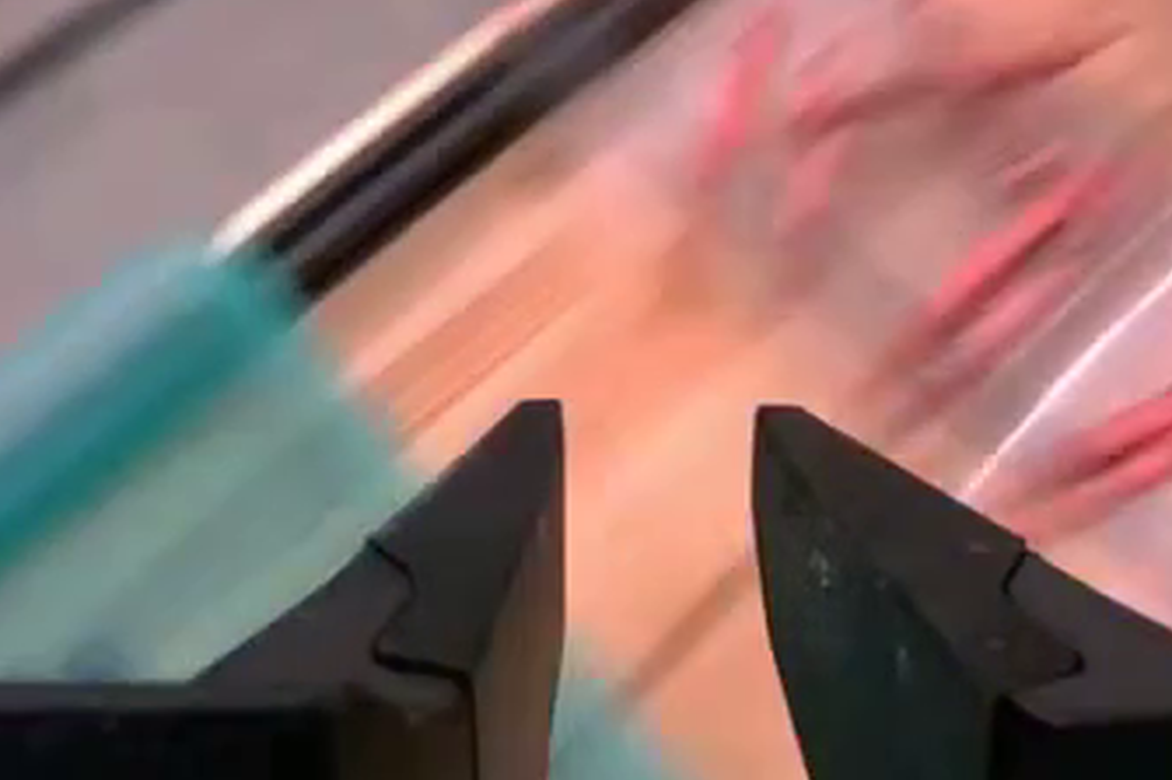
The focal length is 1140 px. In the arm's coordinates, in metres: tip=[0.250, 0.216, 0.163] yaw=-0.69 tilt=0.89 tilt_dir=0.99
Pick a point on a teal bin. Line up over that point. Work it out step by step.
Teal bin: at (148, 477)
Spot straight below the gripper: (712, 721)
Error right in the image: about -0.145 m
Error up in the image: about 0.064 m
Image right, in the arm's axes = (cos(yaw), sin(yaw)) = (cos(-0.69), sin(-0.69)) = (0.771, -0.637)
Image up, in the arm's axes = (-sin(yaw), cos(yaw)) = (0.637, 0.771)
Move = error right * image right + error up * image up = -0.145 * (0.771, -0.637) + 0.064 * (0.637, 0.771) = (-0.071, 0.142) m
New position = tip + move = (0.250, 0.216) + (-0.071, 0.142) = (0.179, 0.358) m
Distance to move = sqrt((-0.071)^2 + 0.142^2) = 0.159 m
Lined up to begin with (within 0.02 m)? 0.159 >= 0.02, so no
